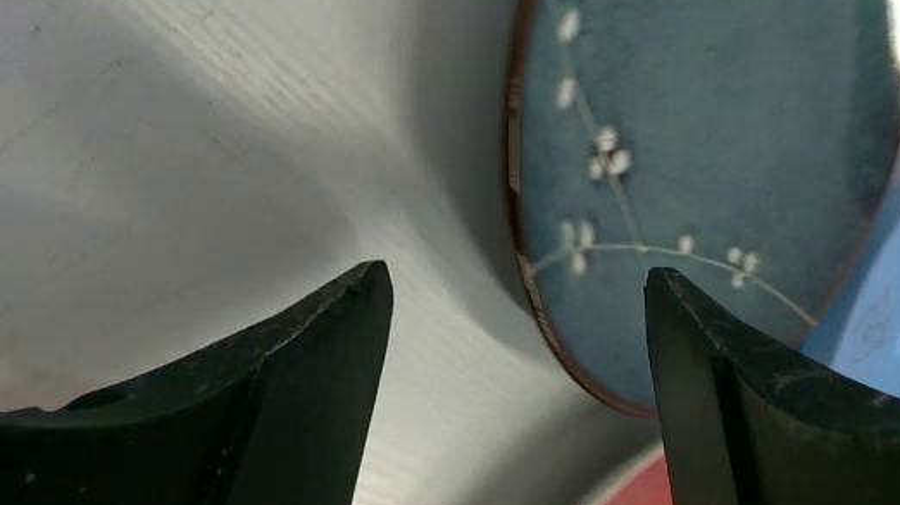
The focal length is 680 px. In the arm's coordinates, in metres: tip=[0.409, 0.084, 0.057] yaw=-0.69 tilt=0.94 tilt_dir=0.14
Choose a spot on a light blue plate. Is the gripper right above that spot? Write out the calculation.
Light blue plate: pixel (899, 328)
Spot straight below the gripper: (431, 247)
Error right in the image ≈ 0.320 m
Error up in the image ≈ -0.117 m
Image right, in the arm's axes = (cos(yaw), sin(yaw)) = (cos(-0.69), sin(-0.69)) = (0.771, -0.637)
Image up, in the arm's axes = (-sin(yaw), cos(yaw)) = (0.637, 0.771)
Move = error right × image right + error up × image up = 0.320 × (0.771, -0.637) + (-0.117) × (0.637, 0.771) = (0.172, -0.294) m
New position = tip + move = (0.409, 0.084) + (0.172, -0.294) = (0.581, -0.210) m
Distance to move = √(0.172² + (-0.294)²) = 0.341 m
Lined up (within 0.02 m)? 0.341 ≥ 0.02, so no
